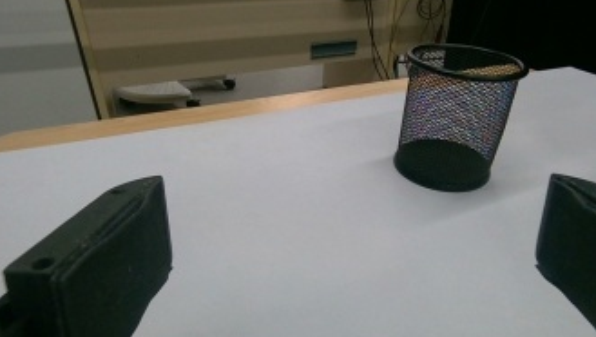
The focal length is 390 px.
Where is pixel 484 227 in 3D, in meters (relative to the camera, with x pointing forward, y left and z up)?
(0.277, -0.134, -0.042)

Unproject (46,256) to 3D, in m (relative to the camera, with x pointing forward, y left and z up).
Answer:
(0.061, 0.038, -0.013)

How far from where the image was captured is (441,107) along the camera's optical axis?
28.6 cm

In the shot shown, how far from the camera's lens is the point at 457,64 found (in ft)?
1.085

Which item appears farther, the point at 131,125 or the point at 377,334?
the point at 131,125

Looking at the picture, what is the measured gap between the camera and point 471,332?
0.666ft

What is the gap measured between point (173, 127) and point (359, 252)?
249 mm

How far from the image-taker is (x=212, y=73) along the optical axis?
4.855 feet

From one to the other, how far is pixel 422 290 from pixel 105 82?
4.511 ft

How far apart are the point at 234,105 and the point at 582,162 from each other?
1.278 ft

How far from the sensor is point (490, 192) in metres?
0.314

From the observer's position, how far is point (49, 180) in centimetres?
32.5

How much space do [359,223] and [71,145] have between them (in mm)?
280

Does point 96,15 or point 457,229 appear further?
point 96,15

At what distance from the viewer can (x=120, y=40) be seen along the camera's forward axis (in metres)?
1.289

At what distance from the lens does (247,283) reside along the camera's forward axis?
0.232 m

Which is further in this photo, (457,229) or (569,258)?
(457,229)

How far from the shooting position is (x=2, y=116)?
121.9 centimetres

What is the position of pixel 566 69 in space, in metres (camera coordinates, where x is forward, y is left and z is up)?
(0.606, -0.426, 0.157)

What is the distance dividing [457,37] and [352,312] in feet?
5.143

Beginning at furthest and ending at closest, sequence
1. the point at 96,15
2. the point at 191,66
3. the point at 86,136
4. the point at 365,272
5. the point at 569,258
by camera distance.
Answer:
1. the point at 191,66
2. the point at 96,15
3. the point at 86,136
4. the point at 365,272
5. the point at 569,258

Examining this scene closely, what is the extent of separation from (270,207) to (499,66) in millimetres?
215

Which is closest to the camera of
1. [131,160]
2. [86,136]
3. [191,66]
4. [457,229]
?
[457,229]
